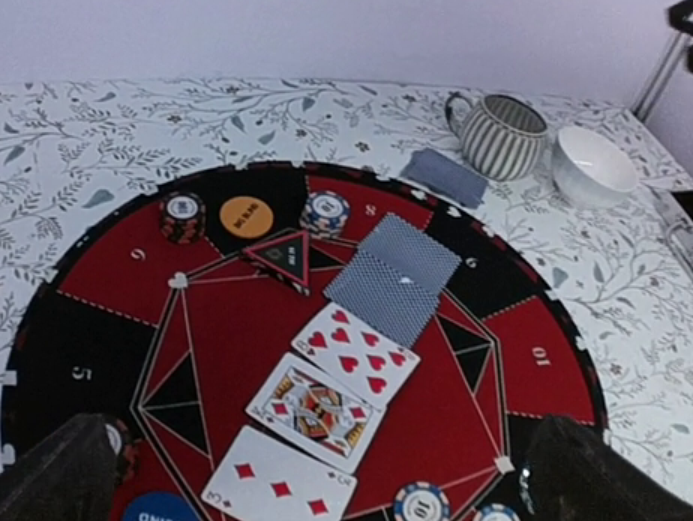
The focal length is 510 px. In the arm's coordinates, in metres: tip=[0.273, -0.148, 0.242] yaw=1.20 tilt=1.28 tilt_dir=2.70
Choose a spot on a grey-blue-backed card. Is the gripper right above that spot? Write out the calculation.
Grey-blue-backed card: pixel (395, 240)
Going straight down, the gripper lands: below the image
Gap right in the image ~ 0.121 m
Gap up in the image ~ 0.280 m
Image right, in the arm's axes = (cos(yaw), sin(yaw)) = (cos(1.20), sin(1.20)) = (0.362, 0.932)
Image up, in the arm's axes = (-sin(yaw), cos(yaw)) = (-0.932, 0.362)
Move = gap right * image right + gap up * image up = 0.121 * (0.362, 0.932) + 0.280 * (-0.932, 0.362) = (-0.217, 0.214) m
Goal = tip + move = (0.273, -0.148) + (-0.217, 0.214) = (0.056, 0.066) m
Distance to move = sqrt((-0.217)**2 + 0.214**2) = 0.305 m
Lined up (within 0.02 m)? 0.305 >= 0.02, so no
